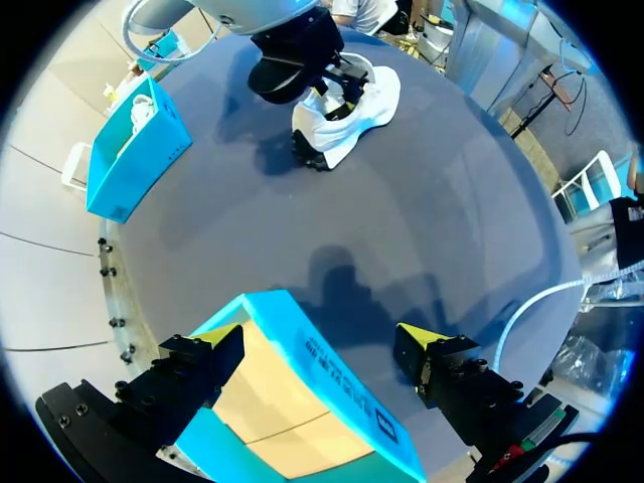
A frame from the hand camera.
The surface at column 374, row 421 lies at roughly twenty centimetres from the camera.
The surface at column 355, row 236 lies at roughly thirty-three centimetres from the camera.
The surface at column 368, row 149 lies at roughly thirty-five centimetres from the camera.
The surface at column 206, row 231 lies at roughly thirty-six centimetres from the camera.
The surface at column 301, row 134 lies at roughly twenty-eight centimetres from the camera.
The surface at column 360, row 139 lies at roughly thirty-five centimetres from the camera.
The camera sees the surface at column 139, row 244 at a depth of thirty-eight centimetres.
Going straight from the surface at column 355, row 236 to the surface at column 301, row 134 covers eighteen centimetres.
